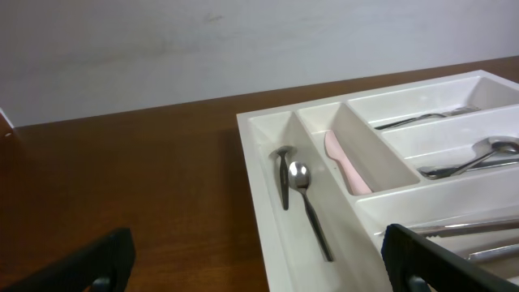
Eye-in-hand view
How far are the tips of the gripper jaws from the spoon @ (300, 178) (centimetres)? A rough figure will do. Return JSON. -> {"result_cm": 24}
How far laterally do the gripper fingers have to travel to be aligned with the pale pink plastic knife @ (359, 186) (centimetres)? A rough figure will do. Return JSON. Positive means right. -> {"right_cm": 12}
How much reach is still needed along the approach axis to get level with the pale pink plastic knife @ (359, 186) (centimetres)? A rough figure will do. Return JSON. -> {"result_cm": 20}
